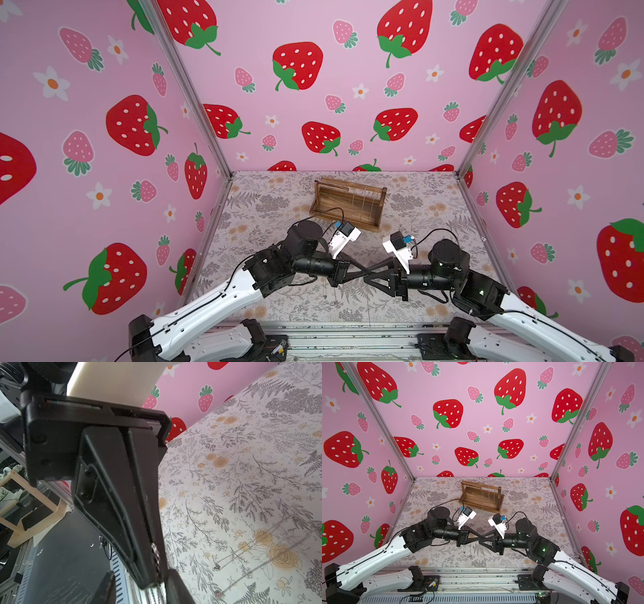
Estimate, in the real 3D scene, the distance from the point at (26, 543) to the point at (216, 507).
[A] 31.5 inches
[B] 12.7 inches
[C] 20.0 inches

A

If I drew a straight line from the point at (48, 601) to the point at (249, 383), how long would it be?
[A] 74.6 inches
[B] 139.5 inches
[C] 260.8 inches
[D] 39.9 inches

D

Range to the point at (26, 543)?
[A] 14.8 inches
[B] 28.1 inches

B

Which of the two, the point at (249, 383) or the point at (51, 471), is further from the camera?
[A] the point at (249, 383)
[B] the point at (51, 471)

A

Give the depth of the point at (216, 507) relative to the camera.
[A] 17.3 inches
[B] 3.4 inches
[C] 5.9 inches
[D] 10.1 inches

A

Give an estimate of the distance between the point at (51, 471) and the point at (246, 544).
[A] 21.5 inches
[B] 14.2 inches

B

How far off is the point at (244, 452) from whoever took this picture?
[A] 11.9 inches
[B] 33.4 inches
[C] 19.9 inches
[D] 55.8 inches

C

